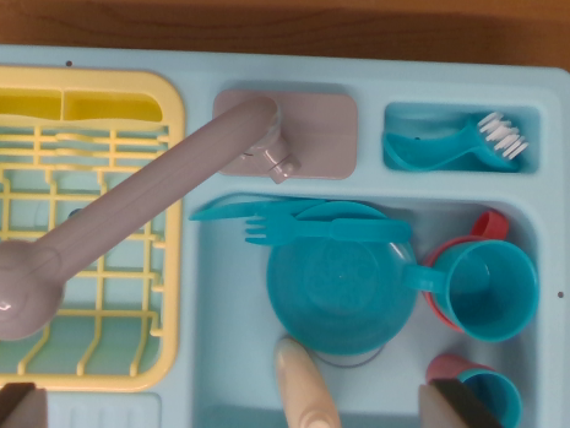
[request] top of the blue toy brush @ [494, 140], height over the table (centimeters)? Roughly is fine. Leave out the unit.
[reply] 11
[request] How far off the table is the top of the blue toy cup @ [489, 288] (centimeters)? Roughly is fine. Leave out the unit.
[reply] 11
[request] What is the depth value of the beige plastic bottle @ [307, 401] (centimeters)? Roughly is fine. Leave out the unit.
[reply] 40
